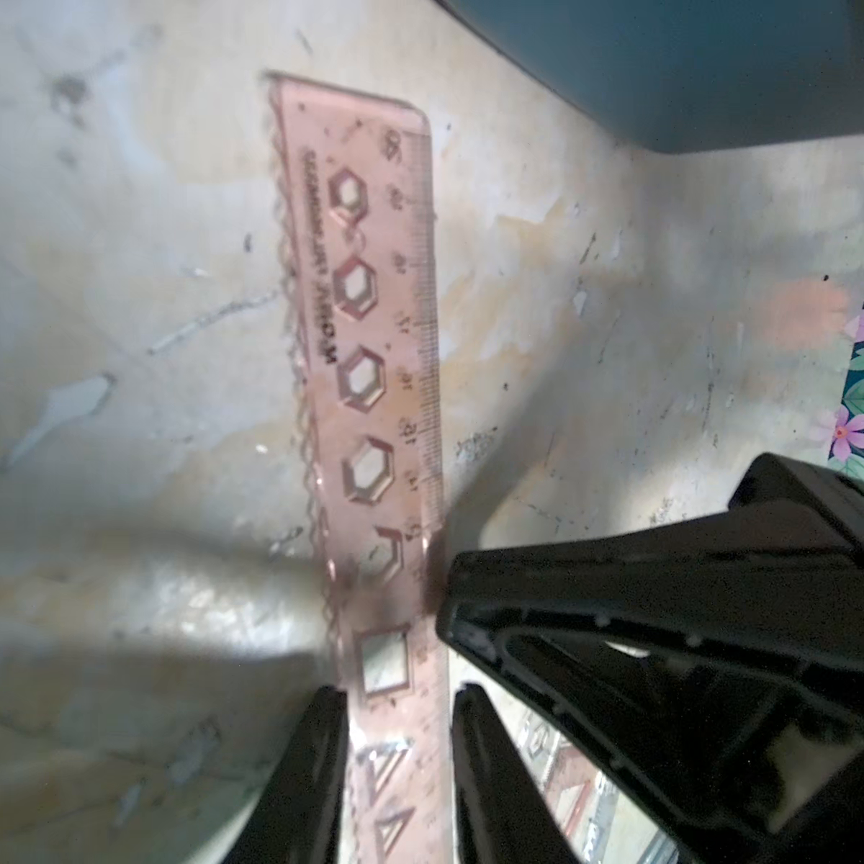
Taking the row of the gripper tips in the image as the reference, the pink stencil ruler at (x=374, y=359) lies above it.
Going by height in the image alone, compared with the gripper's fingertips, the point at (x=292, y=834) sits lower.
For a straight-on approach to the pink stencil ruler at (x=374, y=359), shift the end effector 0.6 centimetres left and 5.9 centimetres up.
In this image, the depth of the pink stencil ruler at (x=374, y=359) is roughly 9.0 centimetres.
